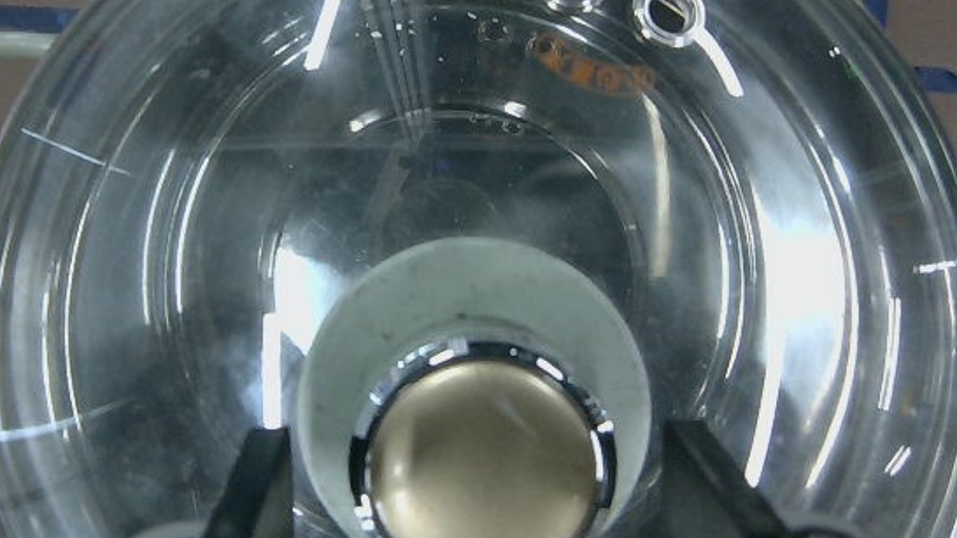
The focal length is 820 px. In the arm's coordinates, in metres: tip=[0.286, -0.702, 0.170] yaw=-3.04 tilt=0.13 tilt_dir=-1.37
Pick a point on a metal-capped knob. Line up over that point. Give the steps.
Metal-capped knob: pixel (484, 463)
Where the gripper would land: (473, 456)
Offset right in the image ≈ 0.000 m
Offset up in the image ≈ 0.009 m
Image right, in the arm's axes = (cos(yaw), sin(yaw)) = (cos(-3.04), sin(-3.04)) = (-0.995, -0.101)
Image up, in the arm's axes = (-sin(yaw), cos(yaw)) = (0.101, -0.995)
Move = offset right · image right + offset up · image up = 0.000 · (-0.995, -0.101) + 0.009 · (0.101, -0.995) = (0.001, -0.009) m
Goal = tip + move = (0.286, -0.702) + (0.001, -0.009) = (0.287, -0.711) m
Length of the move = √(0.001² + (-0.009)²) = 0.009 m
Lined up to begin with (within 0.02 m)? 0.009 < 0.02, so yes
